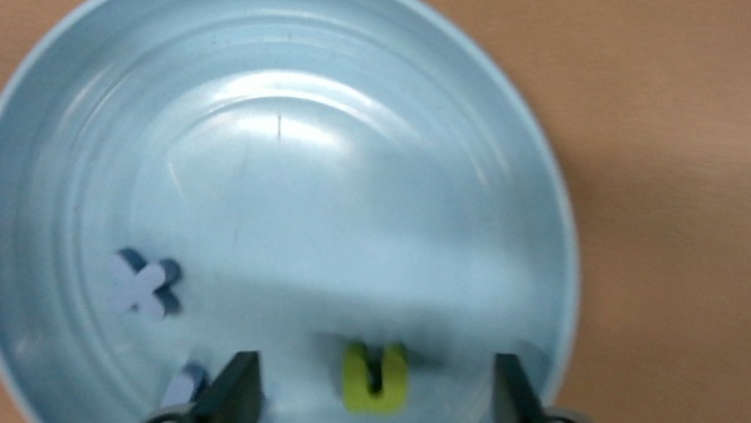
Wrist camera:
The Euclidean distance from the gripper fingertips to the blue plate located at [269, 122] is 98 millimetres.
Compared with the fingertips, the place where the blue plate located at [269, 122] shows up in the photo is higher.
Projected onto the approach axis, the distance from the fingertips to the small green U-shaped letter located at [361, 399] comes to 6 millimetres.
